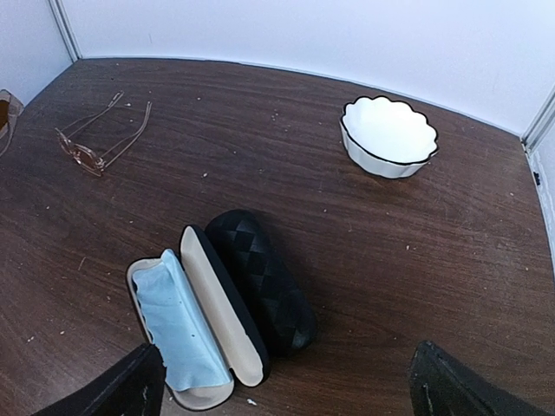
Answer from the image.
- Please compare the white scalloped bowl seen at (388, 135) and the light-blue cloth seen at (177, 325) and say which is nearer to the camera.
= light-blue cloth
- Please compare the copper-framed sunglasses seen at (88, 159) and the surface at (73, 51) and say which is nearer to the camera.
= copper-framed sunglasses seen at (88, 159)
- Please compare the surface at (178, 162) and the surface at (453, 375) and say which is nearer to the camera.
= surface at (453, 375)
